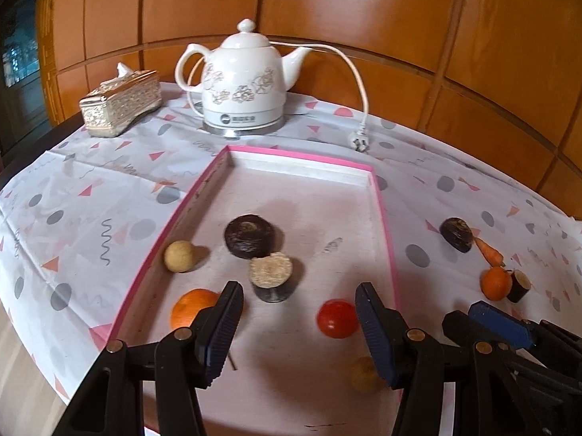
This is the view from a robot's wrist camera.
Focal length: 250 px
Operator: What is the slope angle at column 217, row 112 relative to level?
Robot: Around 86°
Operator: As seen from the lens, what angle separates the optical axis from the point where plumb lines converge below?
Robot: Around 46°
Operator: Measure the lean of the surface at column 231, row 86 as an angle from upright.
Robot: Around 11°
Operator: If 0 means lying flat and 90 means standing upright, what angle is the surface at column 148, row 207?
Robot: Around 0°
